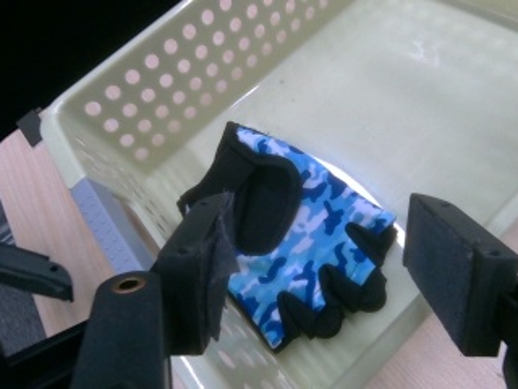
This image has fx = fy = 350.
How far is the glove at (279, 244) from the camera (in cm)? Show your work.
Actual size ≈ 11.8 cm
Endpoints: (196, 185), (372, 310)
Size in pixels = √((372 − 196)² + (310 − 185)²) = 216 px
Distance = focal length × actual size / size in pixels = 350 × 11.8 / 216 = 19.1 cm
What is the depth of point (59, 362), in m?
0.064
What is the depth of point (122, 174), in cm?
22.5
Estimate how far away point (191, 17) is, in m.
0.216
